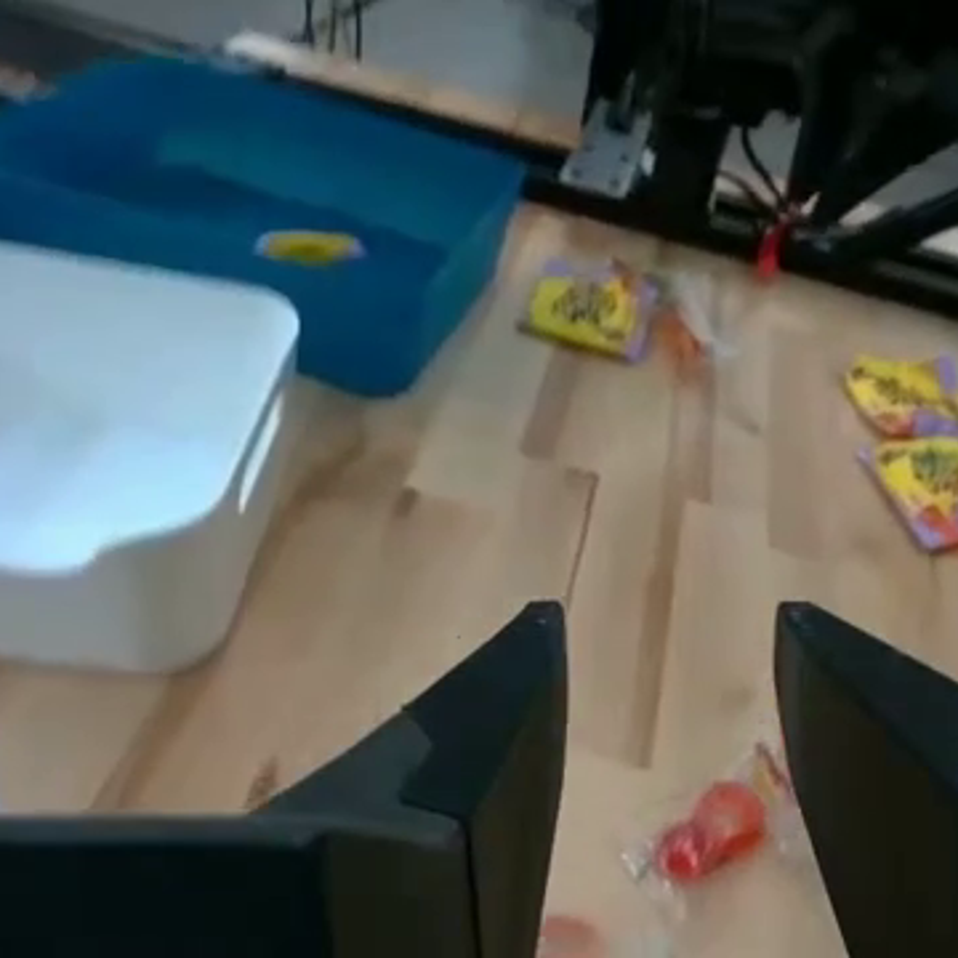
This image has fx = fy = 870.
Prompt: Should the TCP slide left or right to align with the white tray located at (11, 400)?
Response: left

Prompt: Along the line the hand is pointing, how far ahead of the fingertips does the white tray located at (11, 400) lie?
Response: approx. 26.2 cm

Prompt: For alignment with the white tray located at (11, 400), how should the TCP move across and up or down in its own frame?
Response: 26.3 cm to the left; 3.5 cm down

